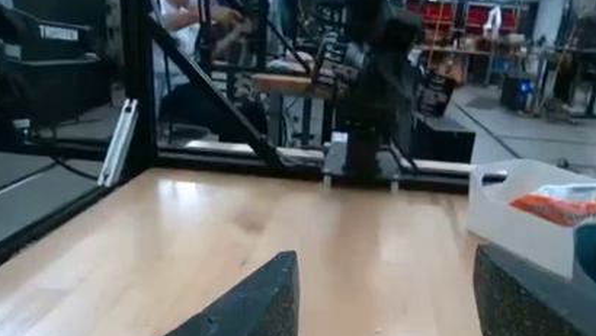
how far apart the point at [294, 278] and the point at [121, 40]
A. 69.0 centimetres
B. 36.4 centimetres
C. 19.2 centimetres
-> A. 69.0 centimetres
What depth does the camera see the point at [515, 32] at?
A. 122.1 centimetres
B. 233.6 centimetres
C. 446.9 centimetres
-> C. 446.9 centimetres
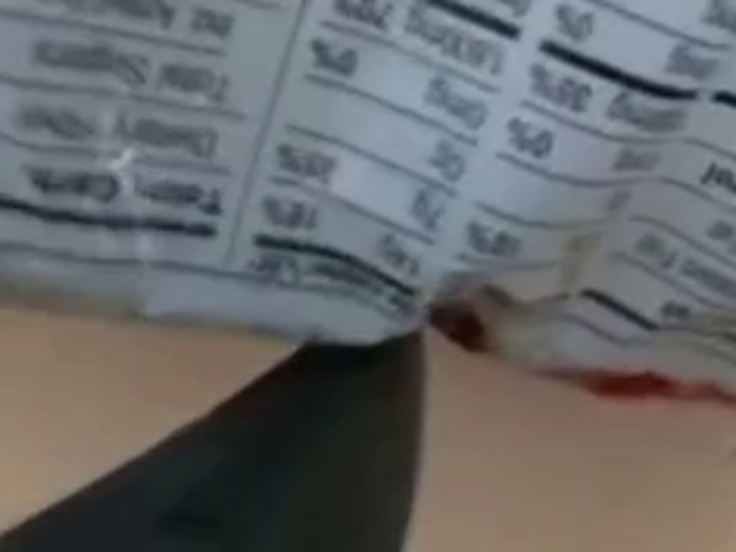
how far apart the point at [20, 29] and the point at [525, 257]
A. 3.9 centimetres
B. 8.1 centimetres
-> A. 3.9 centimetres
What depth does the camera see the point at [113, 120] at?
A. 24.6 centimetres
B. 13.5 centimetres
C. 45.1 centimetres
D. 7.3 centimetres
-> D. 7.3 centimetres
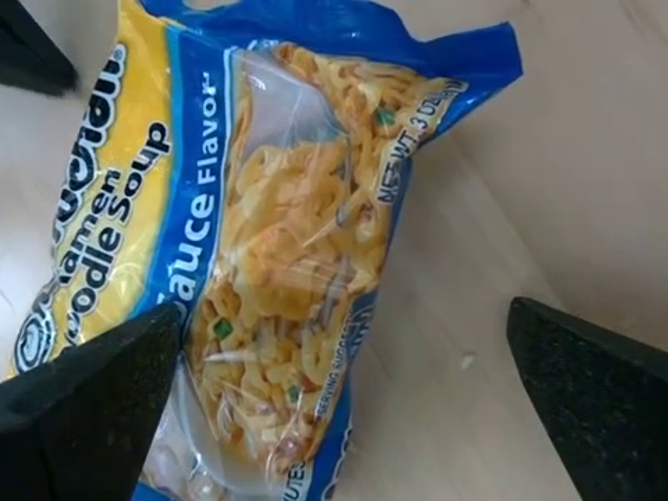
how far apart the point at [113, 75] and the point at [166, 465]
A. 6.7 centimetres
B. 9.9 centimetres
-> B. 9.9 centimetres
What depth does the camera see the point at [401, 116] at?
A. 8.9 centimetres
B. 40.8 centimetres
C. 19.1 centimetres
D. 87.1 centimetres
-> A. 8.9 centimetres
